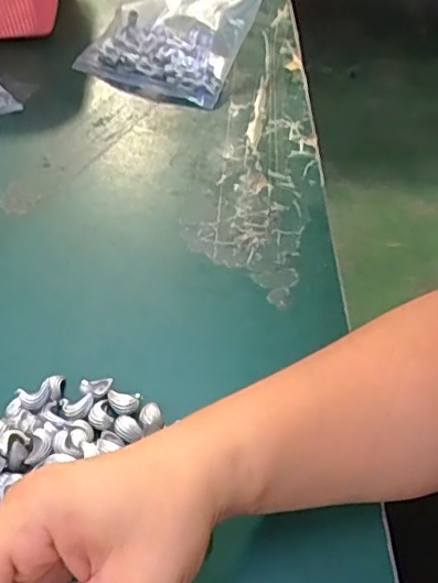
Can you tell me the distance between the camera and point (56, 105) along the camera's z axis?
1.757ft

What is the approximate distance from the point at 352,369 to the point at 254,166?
0.777 feet

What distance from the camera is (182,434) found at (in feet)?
0.792

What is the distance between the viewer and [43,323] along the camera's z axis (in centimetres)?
38.7

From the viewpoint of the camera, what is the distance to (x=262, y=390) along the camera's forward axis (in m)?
0.274

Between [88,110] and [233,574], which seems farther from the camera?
[88,110]

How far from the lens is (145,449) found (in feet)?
0.746

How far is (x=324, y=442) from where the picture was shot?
254mm

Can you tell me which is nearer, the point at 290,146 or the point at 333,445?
the point at 333,445

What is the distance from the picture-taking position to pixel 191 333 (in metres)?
0.385

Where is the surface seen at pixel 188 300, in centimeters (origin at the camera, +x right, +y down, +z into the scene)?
(-2.1, 0.6, 40.1)

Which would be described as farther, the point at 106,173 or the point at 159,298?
the point at 106,173

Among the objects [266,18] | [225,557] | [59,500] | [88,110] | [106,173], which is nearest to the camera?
[59,500]

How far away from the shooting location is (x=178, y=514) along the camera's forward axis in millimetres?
210

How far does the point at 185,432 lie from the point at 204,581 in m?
0.087

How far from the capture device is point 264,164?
0.483 meters

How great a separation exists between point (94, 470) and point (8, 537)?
3.7 centimetres

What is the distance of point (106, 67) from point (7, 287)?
0.833 feet

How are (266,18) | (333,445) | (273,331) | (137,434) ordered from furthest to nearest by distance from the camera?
(266,18)
(273,331)
(137,434)
(333,445)

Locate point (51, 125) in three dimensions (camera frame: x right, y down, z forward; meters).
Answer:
(-0.141, -0.139, 0.516)

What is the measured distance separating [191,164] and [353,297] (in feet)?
3.102

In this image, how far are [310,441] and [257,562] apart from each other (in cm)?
7.9

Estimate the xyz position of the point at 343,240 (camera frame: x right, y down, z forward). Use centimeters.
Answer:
(27.8, -11.0, 145.4)
